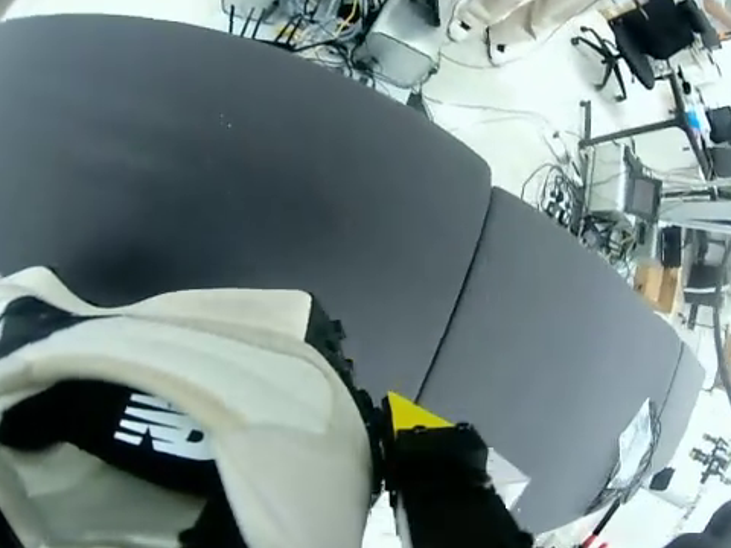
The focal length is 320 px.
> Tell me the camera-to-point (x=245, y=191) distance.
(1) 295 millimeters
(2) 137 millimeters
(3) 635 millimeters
(1) 295 millimeters
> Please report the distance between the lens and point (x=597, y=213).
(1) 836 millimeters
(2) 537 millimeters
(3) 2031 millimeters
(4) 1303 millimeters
(4) 1303 millimeters
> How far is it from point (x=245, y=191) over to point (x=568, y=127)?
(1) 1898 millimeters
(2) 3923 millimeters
(1) 1898 millimeters
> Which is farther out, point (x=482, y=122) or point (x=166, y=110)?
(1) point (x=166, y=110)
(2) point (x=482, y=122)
(2) point (x=482, y=122)
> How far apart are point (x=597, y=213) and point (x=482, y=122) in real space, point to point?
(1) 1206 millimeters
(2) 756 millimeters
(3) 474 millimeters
(2) 756 millimeters
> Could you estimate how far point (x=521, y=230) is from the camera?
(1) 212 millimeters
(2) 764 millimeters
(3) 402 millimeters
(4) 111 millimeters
(3) 402 millimeters
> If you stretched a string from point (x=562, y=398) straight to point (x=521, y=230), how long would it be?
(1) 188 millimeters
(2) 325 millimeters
(2) 325 millimeters
